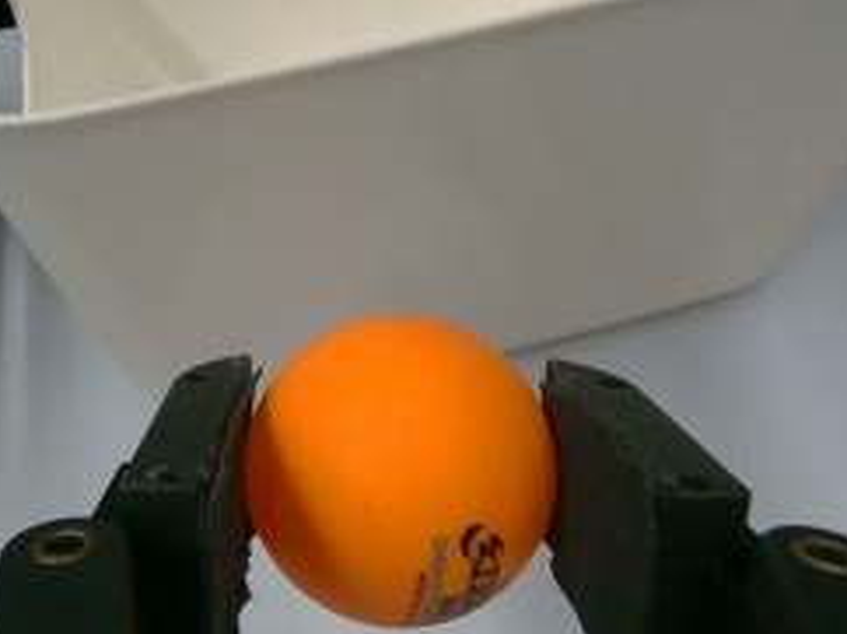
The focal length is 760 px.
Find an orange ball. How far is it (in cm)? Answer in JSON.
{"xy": [400, 439], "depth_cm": 7.1}
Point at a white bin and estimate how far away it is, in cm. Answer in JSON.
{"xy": [519, 138], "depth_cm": 17.3}
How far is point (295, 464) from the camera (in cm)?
7.5
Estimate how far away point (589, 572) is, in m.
0.080
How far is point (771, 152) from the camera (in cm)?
19.9
